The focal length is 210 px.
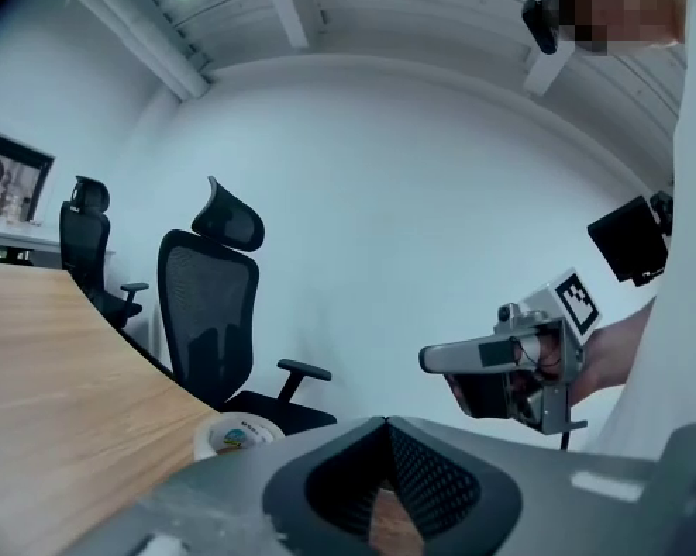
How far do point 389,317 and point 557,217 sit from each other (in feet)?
3.78

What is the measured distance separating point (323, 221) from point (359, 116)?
2.422 ft

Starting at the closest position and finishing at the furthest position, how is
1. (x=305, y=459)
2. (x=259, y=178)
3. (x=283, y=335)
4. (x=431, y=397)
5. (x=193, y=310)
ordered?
(x=305, y=459) < (x=193, y=310) < (x=431, y=397) < (x=283, y=335) < (x=259, y=178)

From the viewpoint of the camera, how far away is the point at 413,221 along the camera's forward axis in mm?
1027

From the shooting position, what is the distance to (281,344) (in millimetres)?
1070

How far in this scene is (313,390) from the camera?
1007 millimetres

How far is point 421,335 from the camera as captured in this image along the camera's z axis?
943mm

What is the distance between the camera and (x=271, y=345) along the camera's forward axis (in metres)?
1.08

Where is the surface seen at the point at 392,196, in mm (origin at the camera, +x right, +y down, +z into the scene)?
(221, -428, 1066)

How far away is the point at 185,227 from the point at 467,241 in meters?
1.74

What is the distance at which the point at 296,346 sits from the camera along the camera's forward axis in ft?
3.46

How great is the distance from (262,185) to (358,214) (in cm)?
62.8

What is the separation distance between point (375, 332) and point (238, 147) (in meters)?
1.51

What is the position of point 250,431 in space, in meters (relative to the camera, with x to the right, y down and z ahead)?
(-0.135, 0.195, 0.227)

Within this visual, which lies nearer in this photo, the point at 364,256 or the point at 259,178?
the point at 364,256

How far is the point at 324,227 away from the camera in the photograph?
3.641 feet

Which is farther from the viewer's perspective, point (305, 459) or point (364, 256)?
point (364, 256)

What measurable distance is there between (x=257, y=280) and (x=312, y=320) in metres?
0.34

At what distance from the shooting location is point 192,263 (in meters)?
0.51

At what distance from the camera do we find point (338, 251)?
1.08 meters

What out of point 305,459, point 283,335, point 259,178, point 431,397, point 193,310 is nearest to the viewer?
point 305,459

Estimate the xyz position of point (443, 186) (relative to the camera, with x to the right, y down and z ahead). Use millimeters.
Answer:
(486, -497, 1024)
